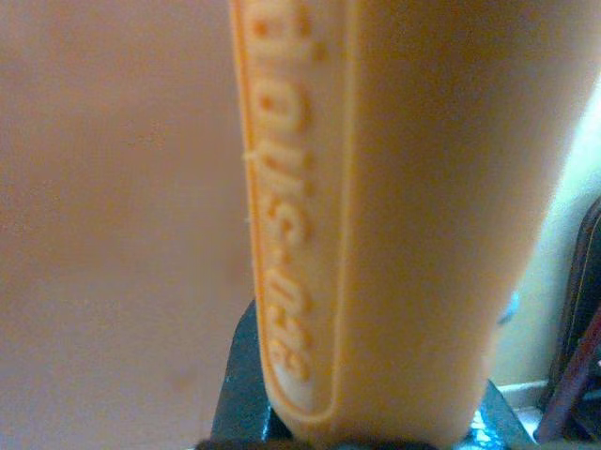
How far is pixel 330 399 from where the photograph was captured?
0.062 metres

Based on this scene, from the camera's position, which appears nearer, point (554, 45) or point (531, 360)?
point (554, 45)

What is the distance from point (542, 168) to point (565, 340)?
0.970 meters

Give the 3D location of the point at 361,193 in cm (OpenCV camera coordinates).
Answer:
(0.7, -0.4, 4.7)

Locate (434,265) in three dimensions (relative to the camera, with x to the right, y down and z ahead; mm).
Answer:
(17, 5, 49)

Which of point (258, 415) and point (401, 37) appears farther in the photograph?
point (258, 415)

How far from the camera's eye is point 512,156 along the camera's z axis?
0.147 ft

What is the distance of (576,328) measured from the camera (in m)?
0.798

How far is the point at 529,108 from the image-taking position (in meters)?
0.043

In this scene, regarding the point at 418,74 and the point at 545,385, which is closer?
the point at 418,74

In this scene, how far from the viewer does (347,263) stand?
52mm

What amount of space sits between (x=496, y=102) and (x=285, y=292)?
1.55 inches

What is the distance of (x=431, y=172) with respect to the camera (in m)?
0.044

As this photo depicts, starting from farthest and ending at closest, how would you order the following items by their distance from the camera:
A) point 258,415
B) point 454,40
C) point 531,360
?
point 531,360 > point 258,415 > point 454,40

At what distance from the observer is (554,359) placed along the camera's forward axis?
85.4 centimetres

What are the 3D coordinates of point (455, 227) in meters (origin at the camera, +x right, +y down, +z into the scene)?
(0.019, 0.000, 0.047)

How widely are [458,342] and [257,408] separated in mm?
37

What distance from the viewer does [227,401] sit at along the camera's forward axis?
0.068 meters

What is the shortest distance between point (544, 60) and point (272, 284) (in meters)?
0.047

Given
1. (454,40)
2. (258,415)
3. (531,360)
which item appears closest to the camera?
(454,40)

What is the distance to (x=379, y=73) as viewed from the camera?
41 mm

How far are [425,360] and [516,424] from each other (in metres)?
0.025
